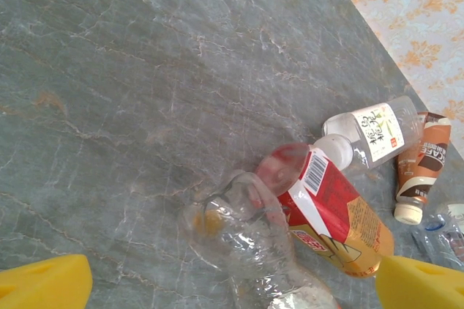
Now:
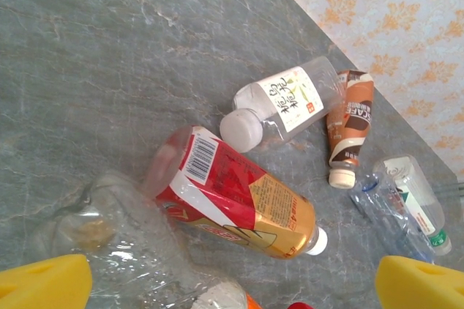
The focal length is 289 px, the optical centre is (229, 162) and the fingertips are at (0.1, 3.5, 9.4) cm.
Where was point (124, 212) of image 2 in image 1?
[260, 204]
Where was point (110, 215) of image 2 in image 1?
[250, 204]
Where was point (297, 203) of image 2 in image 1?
[381, 228]
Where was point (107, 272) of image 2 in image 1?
[237, 252]
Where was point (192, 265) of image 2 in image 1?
[297, 264]
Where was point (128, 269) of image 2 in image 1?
[253, 254]
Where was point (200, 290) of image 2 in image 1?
[306, 285]
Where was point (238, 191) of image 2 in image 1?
[339, 206]
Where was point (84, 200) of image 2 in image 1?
[229, 190]
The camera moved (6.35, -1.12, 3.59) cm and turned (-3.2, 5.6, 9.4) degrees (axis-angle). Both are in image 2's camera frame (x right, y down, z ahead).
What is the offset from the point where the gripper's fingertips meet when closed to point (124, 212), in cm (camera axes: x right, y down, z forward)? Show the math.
Match in image 1: (260, 204)
Lens distortion: small
With the camera's turn undone = (260, 204) rotated by (3.2, -5.6, -9.4) degrees = (237, 184)
Shift in x = 237 - 124 = 113 px
Pixels from centre = 237 - 229 = 8 px
Depth = (focal length * move right - pixels from centre * move ahead) / shift = (289 * 6.35 - 8 * 3.59) / 113 = (1835.15 - 28.72) / 113 = 1806.43 / 113 = 16.0 cm
Right of the camera = (x - centre x) * depth / focal length = (124 - 229) * 16.0 / 289 = -5.8 cm
Down from the camera = (y - centre y) * depth / focal length = (212 - 162) * 16.0 / 289 = 2.8 cm
Offset = (right, down, depth) - fingertips = (-5.8, 2.8, 16.0) - (0.1, 3.5, 9.4) = (-5.9, -0.7, 6.6) cm
Between the fingers? no
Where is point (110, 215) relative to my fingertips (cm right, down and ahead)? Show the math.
Match in image 1: (250, 204)
Lens distortion: small
With the camera's turn undone = (250, 204) rotated by (3.2, -5.6, -9.4) degrees = (227, 186)
Shift in x = 227 - 110 = 117 px
Pixels from centre = 227 - 229 = -2 px
Depth = (focal length * move right - pixels from centre * move ahead) / shift = (289 * 6.35 - (-2) * 3.59) / 117 = (1835.15 - (-7.18)) / 117 = 1842.33 / 117 = 15.7 cm
Right of the camera = (x - centre x) * depth / focal length = (110 - 229) * 15.7 / 289 = -6.5 cm
Down from the camera = (y - centre y) * depth / focal length = (215 - 162) * 15.7 / 289 = 2.9 cm
Offset = (right, down, depth) - fingertips = (-6.5, 2.9, 15.7) - (0.1, 3.5, 9.4) = (-6.6, -0.6, 6.3) cm
Between the fingers? no
